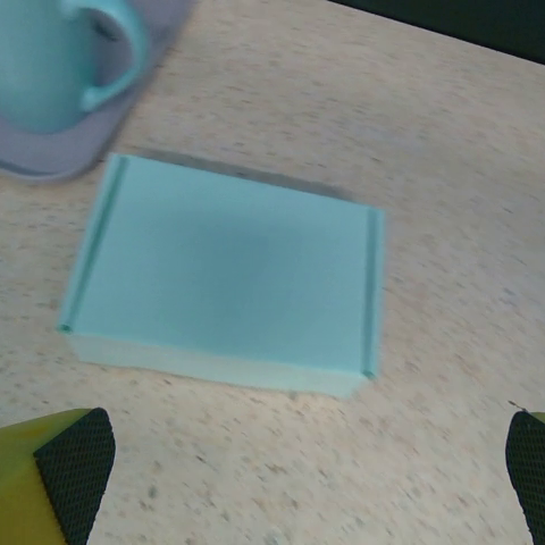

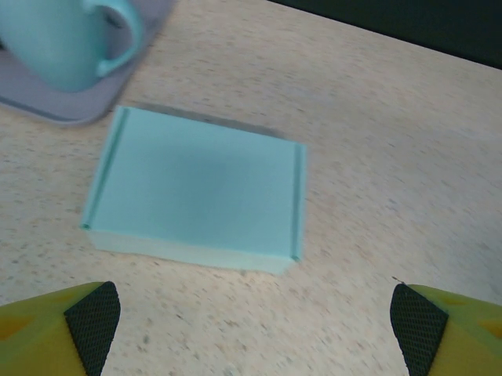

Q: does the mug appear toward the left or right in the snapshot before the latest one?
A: left
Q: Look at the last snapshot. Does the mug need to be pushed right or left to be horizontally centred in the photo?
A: right
